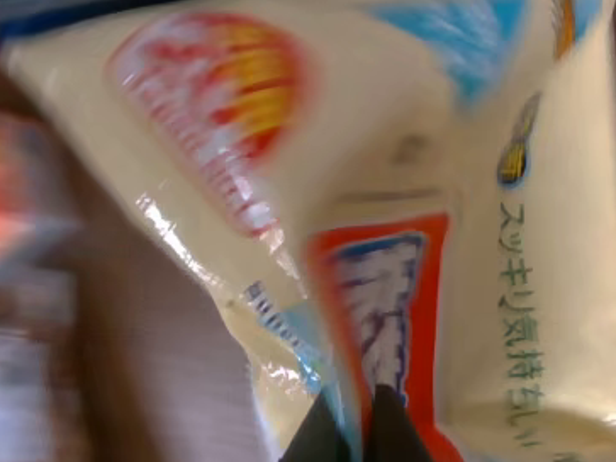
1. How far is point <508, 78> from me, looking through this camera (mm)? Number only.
131
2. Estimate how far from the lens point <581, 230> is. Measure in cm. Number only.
12.7
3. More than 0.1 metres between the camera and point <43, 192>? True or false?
True
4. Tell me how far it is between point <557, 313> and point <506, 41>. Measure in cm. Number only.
6.8
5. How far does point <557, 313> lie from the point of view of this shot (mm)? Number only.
132
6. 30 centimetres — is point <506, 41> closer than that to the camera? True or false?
True
